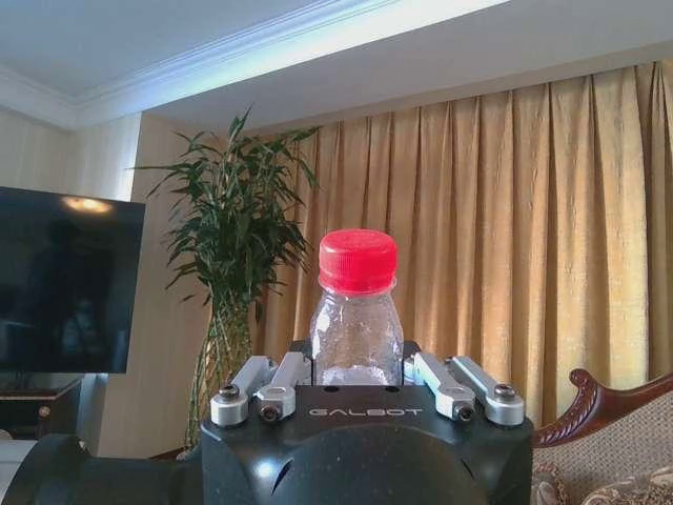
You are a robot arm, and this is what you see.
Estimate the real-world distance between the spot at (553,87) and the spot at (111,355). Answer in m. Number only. 2.71
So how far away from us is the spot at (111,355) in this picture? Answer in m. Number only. 2.20
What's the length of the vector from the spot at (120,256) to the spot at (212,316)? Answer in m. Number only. 0.66
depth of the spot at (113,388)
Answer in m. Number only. 2.44
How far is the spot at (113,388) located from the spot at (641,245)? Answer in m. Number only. 2.87
